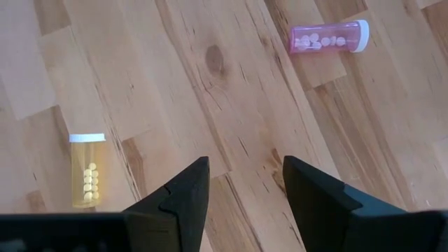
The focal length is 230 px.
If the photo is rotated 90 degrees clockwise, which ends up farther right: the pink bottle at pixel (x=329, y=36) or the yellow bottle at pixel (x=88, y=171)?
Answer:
the pink bottle
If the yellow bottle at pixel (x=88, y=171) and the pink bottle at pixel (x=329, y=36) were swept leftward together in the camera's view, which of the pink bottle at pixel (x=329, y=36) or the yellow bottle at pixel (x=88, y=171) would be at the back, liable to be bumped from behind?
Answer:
the pink bottle
